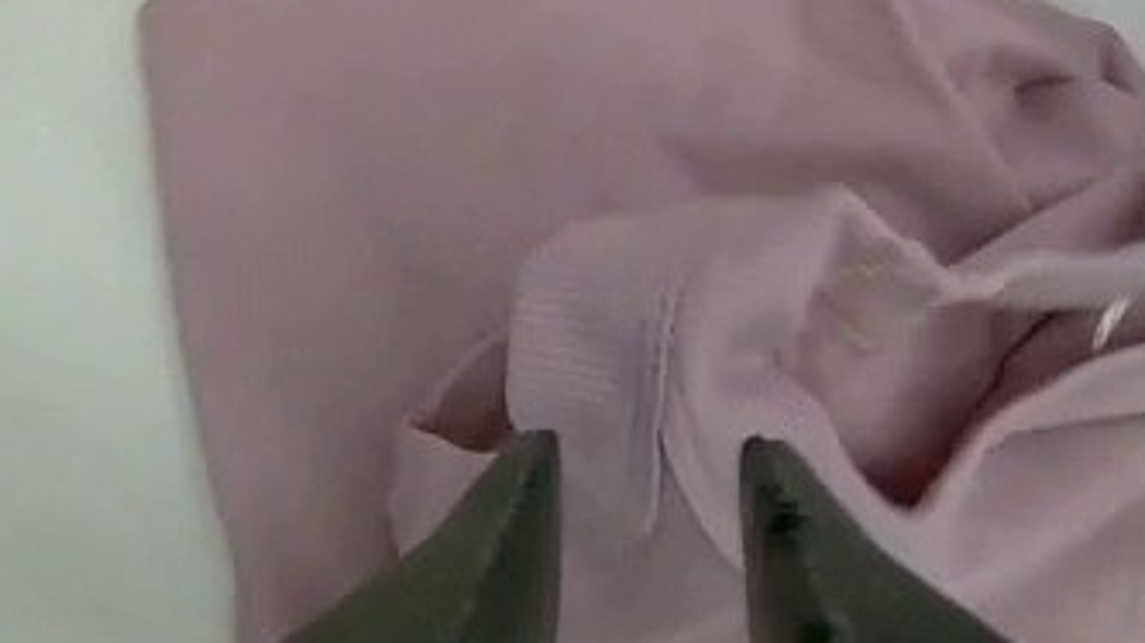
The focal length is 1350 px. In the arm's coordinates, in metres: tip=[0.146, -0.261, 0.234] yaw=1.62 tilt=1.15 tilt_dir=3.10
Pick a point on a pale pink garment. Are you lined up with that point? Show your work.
Pale pink garment: pixel (661, 187)
Going straight down, the gripper lands at: (505, 596)
Gap right in the image ≈ 0.040 m
Gap up in the image ≈ 0.117 m
Image right, in the arm's axes = (cos(yaw), sin(yaw)) = (cos(1.62), sin(1.62)) = (-0.049, 0.999)
Image up, in the arm's axes = (-sin(yaw), cos(yaw)) = (-0.999, -0.049)
Move = gap right × image right + gap up × image up = 0.040 × (-0.049, 0.999) + 0.117 × (-0.999, -0.049) = (-0.119, 0.034) m
Goal = tip + move = (0.146, -0.261) + (-0.119, 0.034) = (0.027, -0.227) m
Length of the move = √((-0.119)² + 0.034²) = 0.124 m
Lined up (within 0.02 m)? 0.124 ≥ 0.02, so no
